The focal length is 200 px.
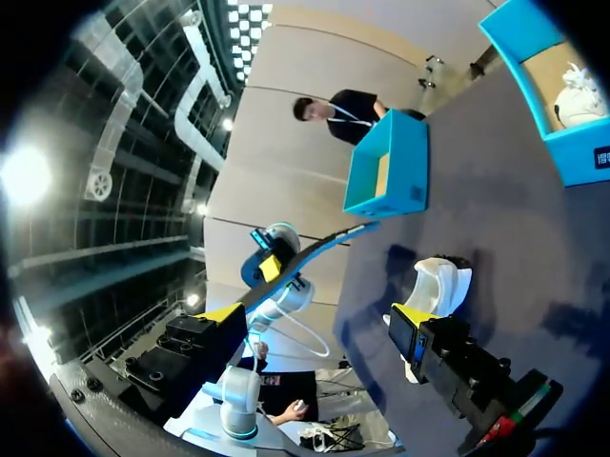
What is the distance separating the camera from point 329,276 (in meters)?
2.021

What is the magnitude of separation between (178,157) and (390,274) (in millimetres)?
5857

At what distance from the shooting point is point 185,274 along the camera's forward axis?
18.216ft

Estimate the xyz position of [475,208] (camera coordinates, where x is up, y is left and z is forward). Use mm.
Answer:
(54, -336, 333)

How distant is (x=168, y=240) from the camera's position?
478.7cm

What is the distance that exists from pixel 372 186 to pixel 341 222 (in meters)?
1.079

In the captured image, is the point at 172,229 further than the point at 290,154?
Yes

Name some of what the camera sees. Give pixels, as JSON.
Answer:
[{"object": "curved strip", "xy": [315, 249]}]

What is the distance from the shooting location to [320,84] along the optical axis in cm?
161.6

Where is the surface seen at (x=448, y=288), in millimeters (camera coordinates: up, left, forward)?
(-100, -241, 308)

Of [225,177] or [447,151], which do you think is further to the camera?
[225,177]

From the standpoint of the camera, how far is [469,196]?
13.89 inches

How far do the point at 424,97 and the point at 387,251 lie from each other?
2121 mm

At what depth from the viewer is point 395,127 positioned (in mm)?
498

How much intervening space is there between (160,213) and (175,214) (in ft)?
1.871

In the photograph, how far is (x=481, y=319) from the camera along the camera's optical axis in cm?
25.8

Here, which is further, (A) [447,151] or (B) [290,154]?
(B) [290,154]

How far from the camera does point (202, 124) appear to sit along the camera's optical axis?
14.539 ft
